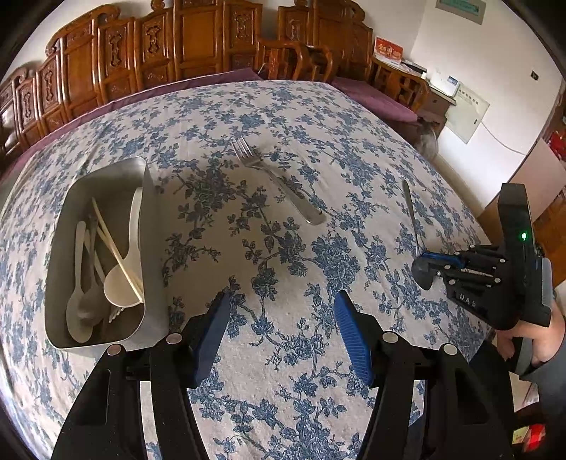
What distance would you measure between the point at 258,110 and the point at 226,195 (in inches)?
10.16

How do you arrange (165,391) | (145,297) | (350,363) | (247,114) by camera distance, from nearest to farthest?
(165,391)
(145,297)
(350,363)
(247,114)

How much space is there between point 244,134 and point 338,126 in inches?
7.77

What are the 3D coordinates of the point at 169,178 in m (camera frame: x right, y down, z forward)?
(-0.155, -0.085, 0.259)

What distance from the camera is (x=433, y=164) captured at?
4.645ft

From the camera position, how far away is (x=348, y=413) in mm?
139

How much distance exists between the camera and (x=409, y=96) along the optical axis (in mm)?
928

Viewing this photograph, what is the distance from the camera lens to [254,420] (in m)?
0.130

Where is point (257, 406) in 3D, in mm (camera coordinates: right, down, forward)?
(-20, 134, 139)

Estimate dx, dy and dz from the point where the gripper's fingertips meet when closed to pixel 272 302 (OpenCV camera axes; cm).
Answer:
(-0.9, 2.0, 6.1)

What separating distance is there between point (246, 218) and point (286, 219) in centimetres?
4.5

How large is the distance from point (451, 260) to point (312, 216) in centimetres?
17.4

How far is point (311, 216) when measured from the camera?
251 millimetres

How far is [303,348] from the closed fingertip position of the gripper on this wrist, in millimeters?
73

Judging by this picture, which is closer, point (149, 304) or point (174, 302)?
point (149, 304)

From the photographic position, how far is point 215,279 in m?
0.195

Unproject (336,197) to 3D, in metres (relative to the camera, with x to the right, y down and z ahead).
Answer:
(0.070, -0.056, 0.274)

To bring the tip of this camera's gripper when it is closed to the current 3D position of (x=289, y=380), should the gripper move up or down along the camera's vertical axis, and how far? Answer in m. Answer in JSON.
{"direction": "down", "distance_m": 0.081}

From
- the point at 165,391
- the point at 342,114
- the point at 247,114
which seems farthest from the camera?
the point at 342,114

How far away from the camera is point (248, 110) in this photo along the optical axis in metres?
0.390

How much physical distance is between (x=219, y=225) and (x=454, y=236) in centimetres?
35.1

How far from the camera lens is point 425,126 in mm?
1196

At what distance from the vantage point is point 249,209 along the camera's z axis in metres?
0.246

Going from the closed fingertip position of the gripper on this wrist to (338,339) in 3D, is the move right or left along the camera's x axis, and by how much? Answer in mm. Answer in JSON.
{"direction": "right", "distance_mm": 51}

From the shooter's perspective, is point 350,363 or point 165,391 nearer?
point 165,391

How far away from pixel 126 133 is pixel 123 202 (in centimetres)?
22.9

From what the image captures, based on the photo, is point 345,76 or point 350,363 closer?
point 350,363
